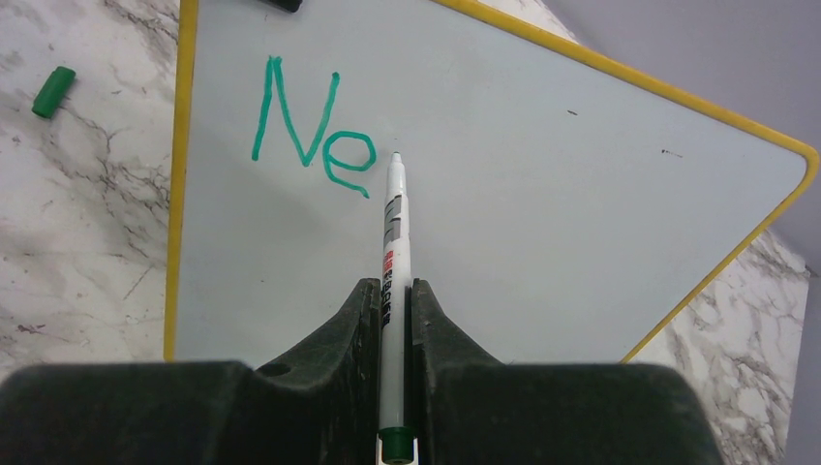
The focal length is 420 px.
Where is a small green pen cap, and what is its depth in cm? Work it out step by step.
Pixel: (58, 82)
Endpoints: (38, 115), (67, 69)
Size in pixels = sqrt((67 - 38)^2 + (115 - 69)^2) = 54 px
Real size: about 4.3 cm
Distance = focal length * real size / size in pixels = 420 * 4.3 / 54 = 33.4 cm
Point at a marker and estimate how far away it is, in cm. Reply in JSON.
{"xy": [397, 281], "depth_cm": 14.2}
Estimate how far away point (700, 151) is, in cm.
23.0
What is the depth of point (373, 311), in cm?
11.4
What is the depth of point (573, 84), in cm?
19.8
